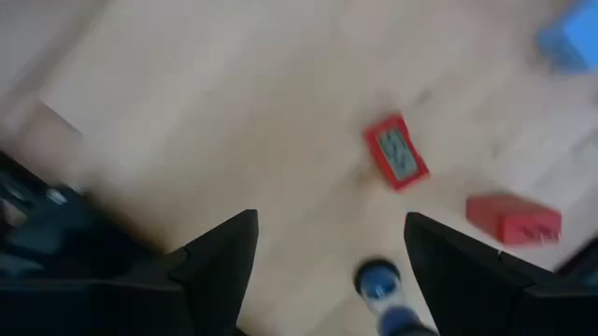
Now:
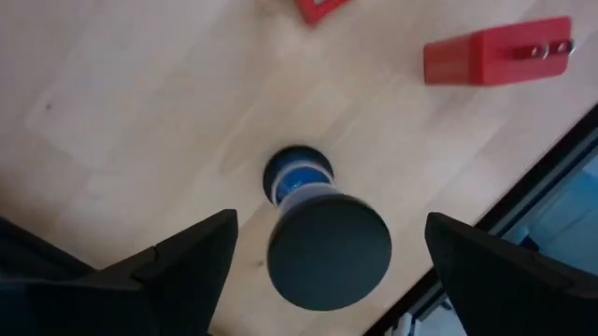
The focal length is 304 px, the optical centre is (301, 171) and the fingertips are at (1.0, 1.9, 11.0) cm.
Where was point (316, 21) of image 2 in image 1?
[398, 190]
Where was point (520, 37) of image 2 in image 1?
[528, 221]
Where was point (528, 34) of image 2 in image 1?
[533, 220]
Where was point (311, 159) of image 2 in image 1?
[387, 268]
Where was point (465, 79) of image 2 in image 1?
[493, 235]
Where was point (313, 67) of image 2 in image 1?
[393, 212]
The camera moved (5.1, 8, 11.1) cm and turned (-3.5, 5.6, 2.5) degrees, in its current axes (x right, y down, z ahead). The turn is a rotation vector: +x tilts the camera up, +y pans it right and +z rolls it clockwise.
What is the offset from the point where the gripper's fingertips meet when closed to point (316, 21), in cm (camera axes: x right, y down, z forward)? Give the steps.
Match in image 1: (398, 190)
Lens distortion: small
Corrected for the turn = (398, 190) rotated by (3.5, -5.6, -2.5) degrees = (366, 168)
Parallax in y = 168 - 21 = 147 px
Pixels from centre = 168 - 171 = -3 px
Depth = (focal length * move down - pixels from centre * move ahead) / parallax = (304 * 8 - (-3) * 11.1) / 147 = (2432 - (-33.3)) / 147 = 2465.3 / 147 = 16.8 cm
Right of the camera = (x - centre x) * depth / focal length = (316 - 301) * 16.8 / 304 = 0.8 cm
Down from the camera = (y - centre y) * depth / focal length = (21 - 171) * 16.8 / 304 = -8.3 cm
From the fingertips = (right, down, depth) - fingertips = (0.8, -8.3, 16.8) - (1.0, 1.9, 11.0) = (-0.2, -10.2, 5.8) cm
If I closed now, would that point be between the fingertips? no
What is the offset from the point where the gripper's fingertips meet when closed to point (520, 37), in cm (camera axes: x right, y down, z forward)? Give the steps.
Match in image 1: (528, 221)
Lens distortion: small
Corrected for the turn = (528, 221) rotated by (3.5, -5.6, -2.5) degrees = (485, 191)
Parallax in y = 191 - 37 = 154 px
Pixels from centre = 191 - 171 = 20 px
Depth = (focal length * move down - pixels from centre * move ahead) / parallax = (304 * 8 - 20 * 11.1) / 154 = (2432 - 222) / 154 = 2210 / 154 = 14.4 cm
Right of the camera = (x - centre x) * depth / focal length = (520 - 301) * 14.4 / 304 = 10.4 cm
Down from the camera = (y - centre y) * depth / focal length = (37 - 171) * 14.4 / 304 = -6.3 cm
From the fingertips = (right, down, depth) - fingertips = (10.4, -6.3, 14.4) - (1.0, 1.9, 11.0) = (9.4, -8.2, 3.4) cm
If I closed now, would that point be between the fingertips? no
